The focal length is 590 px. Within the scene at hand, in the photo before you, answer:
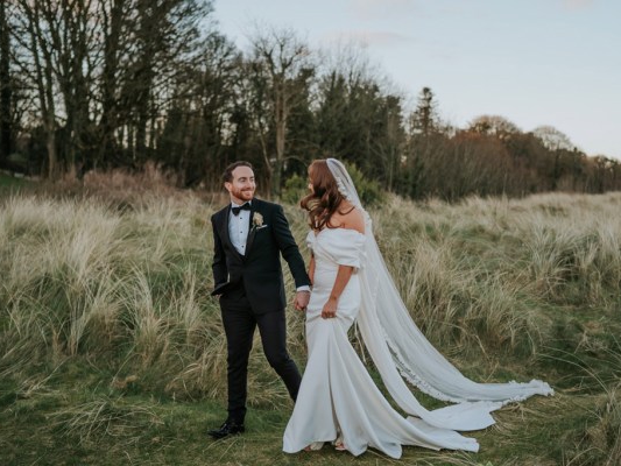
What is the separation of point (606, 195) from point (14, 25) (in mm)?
24856

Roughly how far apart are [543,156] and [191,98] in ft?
111

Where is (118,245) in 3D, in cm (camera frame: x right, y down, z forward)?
(-219, 14, 676)

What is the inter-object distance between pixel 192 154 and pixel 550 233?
22295mm

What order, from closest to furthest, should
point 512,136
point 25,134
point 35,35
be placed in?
point 35,35 → point 25,134 → point 512,136

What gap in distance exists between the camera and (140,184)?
42.3 ft

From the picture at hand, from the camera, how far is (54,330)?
5040mm

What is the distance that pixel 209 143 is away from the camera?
97.6 ft

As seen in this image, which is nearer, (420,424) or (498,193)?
(420,424)

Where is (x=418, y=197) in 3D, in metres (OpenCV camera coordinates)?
(4.45, -1.46, 24.33)

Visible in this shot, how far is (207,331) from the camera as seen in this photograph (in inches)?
207

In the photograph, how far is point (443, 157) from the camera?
2755 centimetres

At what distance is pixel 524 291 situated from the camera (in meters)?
7.02

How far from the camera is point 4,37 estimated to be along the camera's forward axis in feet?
60.4

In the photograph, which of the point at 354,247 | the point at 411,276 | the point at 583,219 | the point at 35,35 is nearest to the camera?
the point at 354,247

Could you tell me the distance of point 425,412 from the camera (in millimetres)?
3998

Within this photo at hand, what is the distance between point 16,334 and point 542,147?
168 feet

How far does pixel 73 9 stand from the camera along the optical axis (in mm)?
18525

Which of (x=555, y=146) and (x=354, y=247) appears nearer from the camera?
(x=354, y=247)

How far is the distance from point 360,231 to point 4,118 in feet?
69.5

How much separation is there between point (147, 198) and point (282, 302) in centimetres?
806

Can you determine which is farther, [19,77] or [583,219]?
[19,77]

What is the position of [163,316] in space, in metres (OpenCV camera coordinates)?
(-1.29, 0.73, 5.20)
